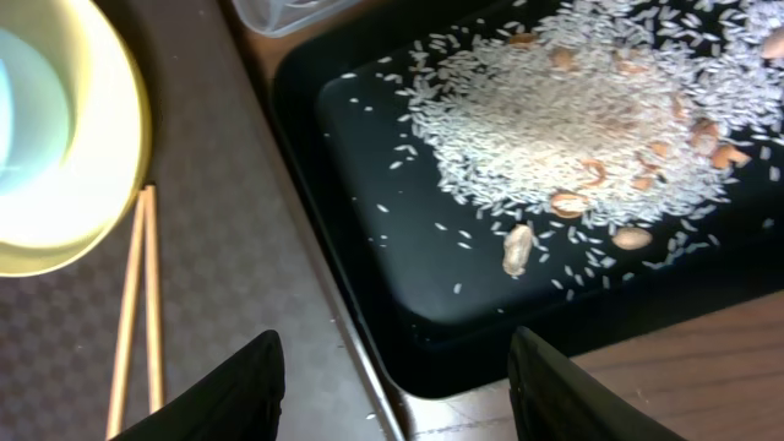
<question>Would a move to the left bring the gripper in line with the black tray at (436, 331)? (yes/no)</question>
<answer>no</answer>
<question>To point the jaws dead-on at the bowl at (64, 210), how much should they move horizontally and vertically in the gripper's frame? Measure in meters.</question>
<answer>0.209 m left; 0.029 m down</answer>
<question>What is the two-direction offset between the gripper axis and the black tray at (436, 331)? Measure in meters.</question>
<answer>0.028 m right; 0.086 m down</answer>
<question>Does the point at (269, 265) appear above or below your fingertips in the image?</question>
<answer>above</answer>
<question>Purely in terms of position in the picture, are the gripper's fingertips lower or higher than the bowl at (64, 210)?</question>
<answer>lower</answer>
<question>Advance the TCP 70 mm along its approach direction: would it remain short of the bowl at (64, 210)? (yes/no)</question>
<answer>yes</answer>
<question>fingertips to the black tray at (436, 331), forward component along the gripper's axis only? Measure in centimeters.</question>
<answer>11.4 cm</answer>
